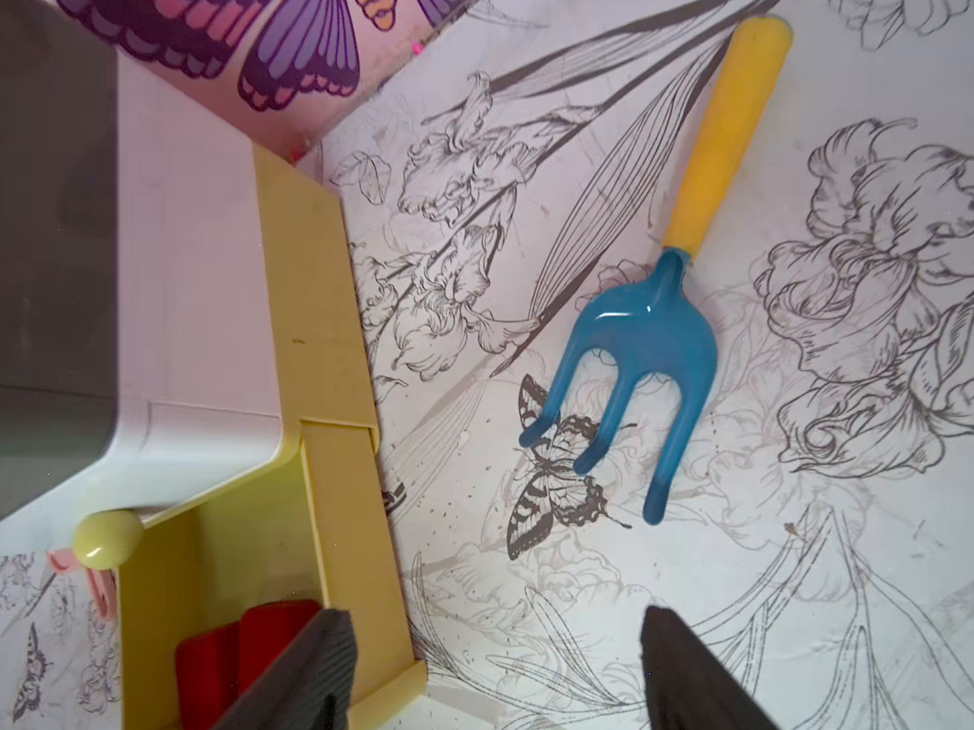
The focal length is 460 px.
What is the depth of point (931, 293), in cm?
17.9
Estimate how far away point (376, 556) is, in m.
0.261
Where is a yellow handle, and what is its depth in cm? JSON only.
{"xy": [761, 38], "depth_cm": 20.1}
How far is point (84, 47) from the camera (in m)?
0.198
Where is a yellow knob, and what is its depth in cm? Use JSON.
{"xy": [108, 533], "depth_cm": 22.9}
